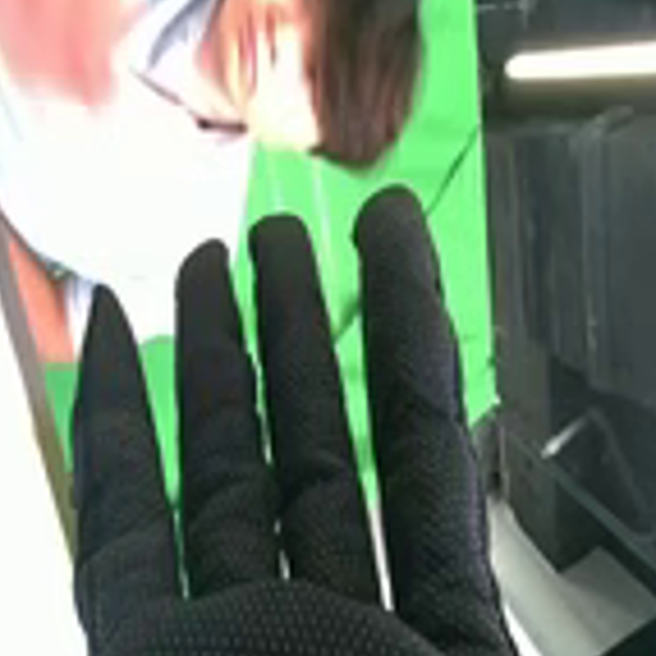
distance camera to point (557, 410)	11.5 ft
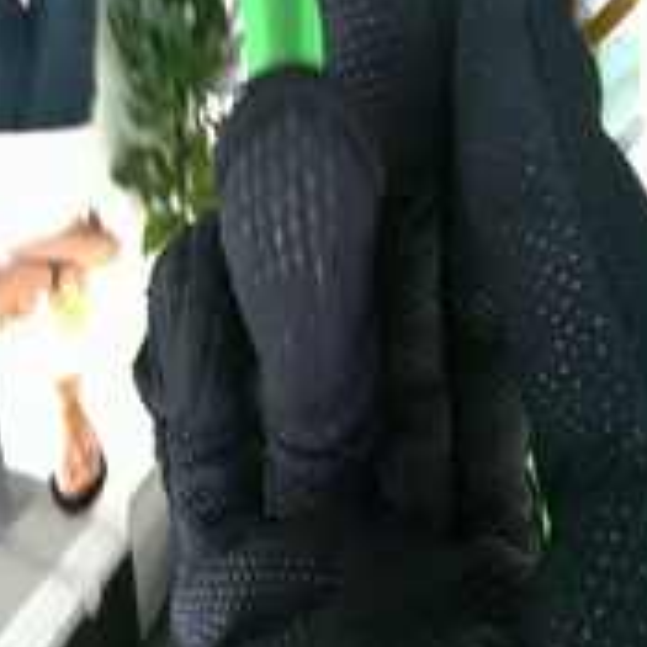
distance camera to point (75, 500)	3.7 ft
